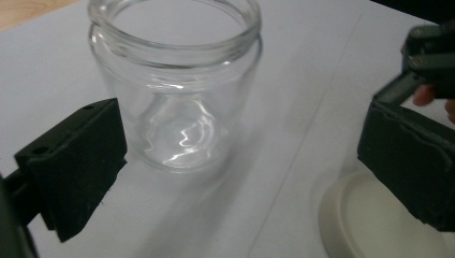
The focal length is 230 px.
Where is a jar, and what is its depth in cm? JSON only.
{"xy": [182, 90], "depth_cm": 21.3}
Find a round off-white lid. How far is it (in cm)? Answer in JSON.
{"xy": [370, 228], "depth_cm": 14.6}
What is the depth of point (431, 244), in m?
0.147
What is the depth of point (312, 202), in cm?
17.1
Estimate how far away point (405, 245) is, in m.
0.144
